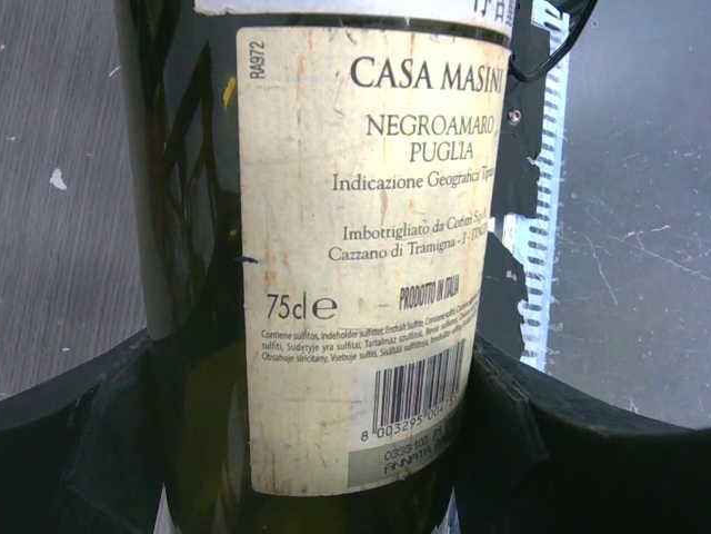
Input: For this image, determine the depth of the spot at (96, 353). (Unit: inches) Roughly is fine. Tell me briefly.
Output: Seen from the camera, the spot at (96, 353) lies at a depth of 9 in.
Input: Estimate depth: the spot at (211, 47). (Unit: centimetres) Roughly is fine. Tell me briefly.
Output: From the viewpoint of this photo, the spot at (211, 47) is 6 cm away.
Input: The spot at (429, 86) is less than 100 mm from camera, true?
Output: yes
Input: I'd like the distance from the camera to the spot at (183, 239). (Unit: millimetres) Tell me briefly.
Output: The camera is separated from the spot at (183, 239) by 76 mm.
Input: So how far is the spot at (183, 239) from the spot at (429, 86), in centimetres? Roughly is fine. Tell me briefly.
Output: The distance separating the spot at (183, 239) and the spot at (429, 86) is roughly 4 cm.
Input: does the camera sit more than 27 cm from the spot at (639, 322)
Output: yes
